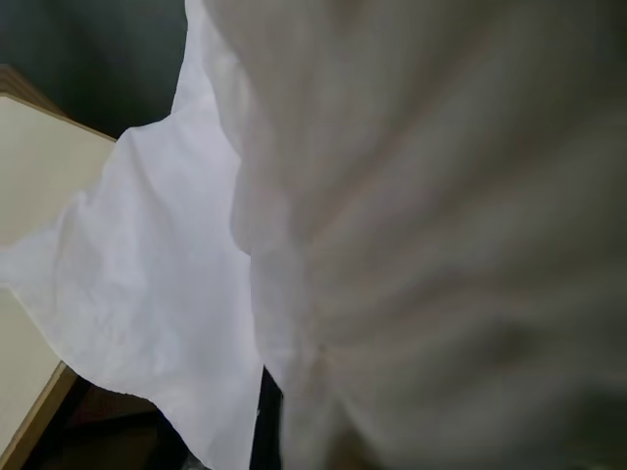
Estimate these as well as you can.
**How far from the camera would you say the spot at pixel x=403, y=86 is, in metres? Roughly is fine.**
0.11 metres

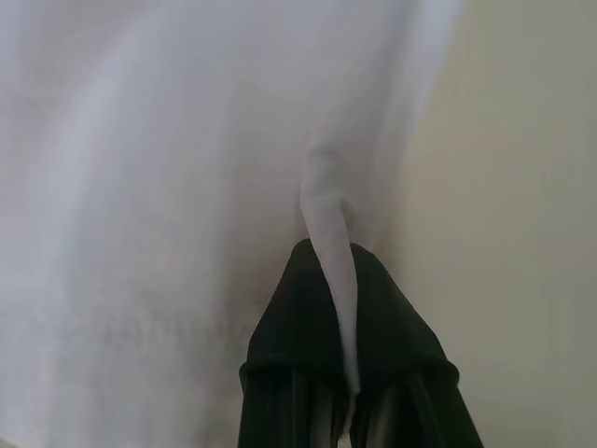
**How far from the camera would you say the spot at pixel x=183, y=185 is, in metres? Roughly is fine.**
0.08 metres

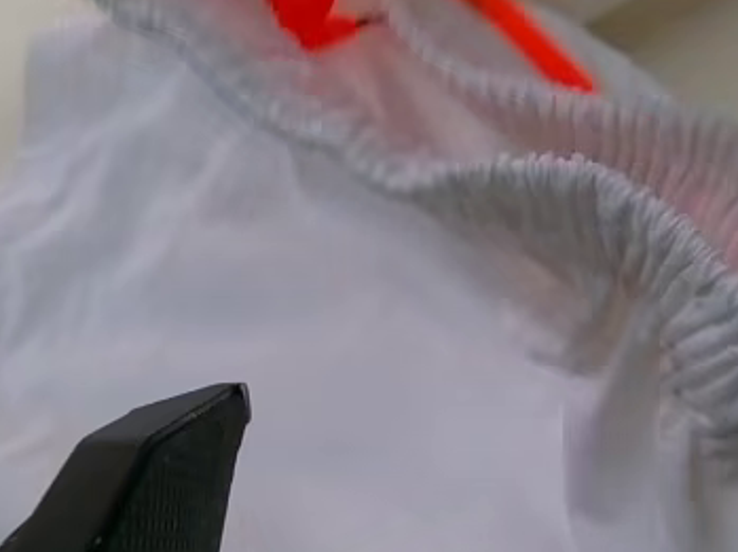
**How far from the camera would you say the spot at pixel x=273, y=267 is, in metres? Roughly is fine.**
0.22 metres

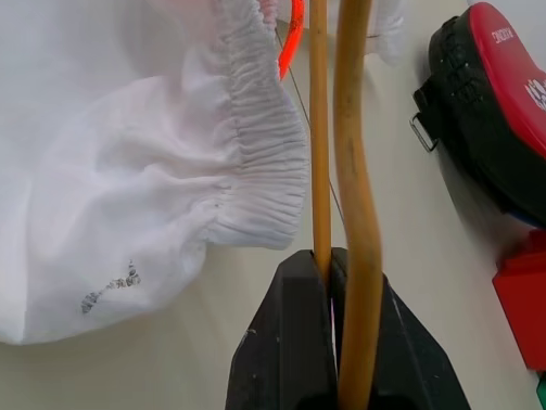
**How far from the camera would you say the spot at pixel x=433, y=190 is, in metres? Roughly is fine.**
0.38 metres

